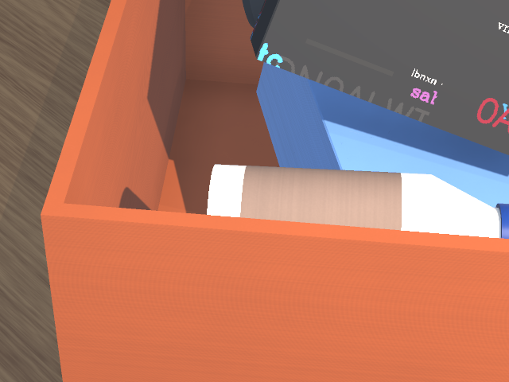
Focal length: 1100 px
What is the depth value of the spot at <74, 366>?
Answer: The depth is 0.510 m.
At what distance from the camera does the spot at <482, 24> appear?
Answer: 0.543 m from the camera.
The spot at <174, 235> and the spot at <292, 352>: distance?
Answer: It comes to 0.085 m.
Give me the depth of the spot at <494, 356>.
Answer: I'd say 0.482 m.
Quick check: how far is the spot at <105, 5> from the spot at <421, 95>?
Answer: I'd say 0.478 m.
How far is the spot at <421, 95> from me, looking through this camera?
Answer: The spot at <421, 95> sits about 0.552 m away.
